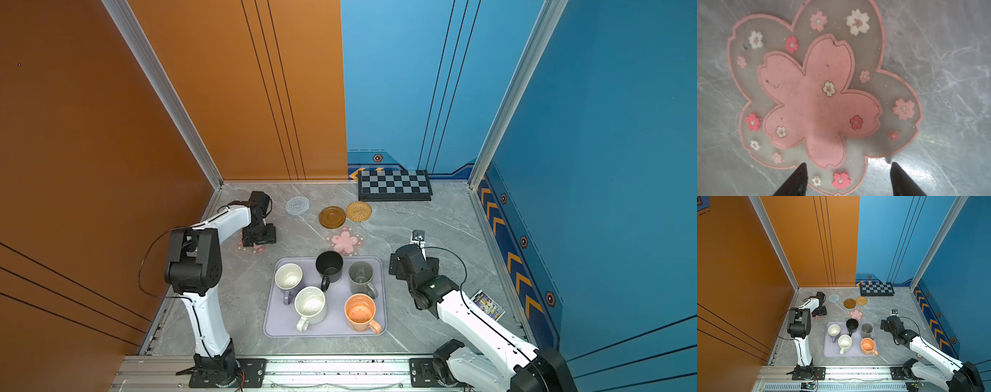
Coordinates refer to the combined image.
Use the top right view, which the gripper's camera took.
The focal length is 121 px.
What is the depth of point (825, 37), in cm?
8.3
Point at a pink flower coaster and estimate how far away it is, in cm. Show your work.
Pixel: (815, 99)
Endpoints: (795, 15), (853, 190)
Size in the image = √((853 − 795)² + (190 − 15)²) = 184 px
Physical size ≈ 14.2 cm
Depth = focal length × physical size / size in the image = 121 × 14.2 / 184 = 9.3 cm
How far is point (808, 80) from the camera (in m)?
0.092
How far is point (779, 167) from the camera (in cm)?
11.6
